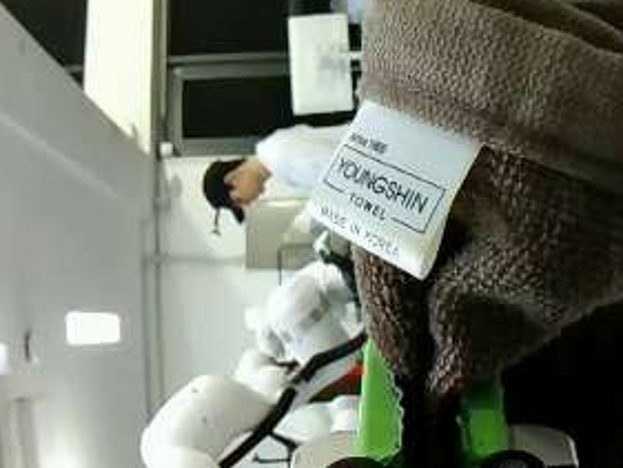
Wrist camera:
Range to the brown towel located at 546,169? Use a full sentence.
Answer:
The distance between the lens and the brown towel located at 546,169 is 0.1 metres.
what is distance of the spot at 87,247 to the camera
Use a full sentence.
Answer:
Along the camera's viewing axis, the spot at 87,247 is 4.7 metres out.
Camera distance of the spot at 151,58? Use a full sentence.
Answer:
The spot at 151,58 sits 5.2 metres from the camera.
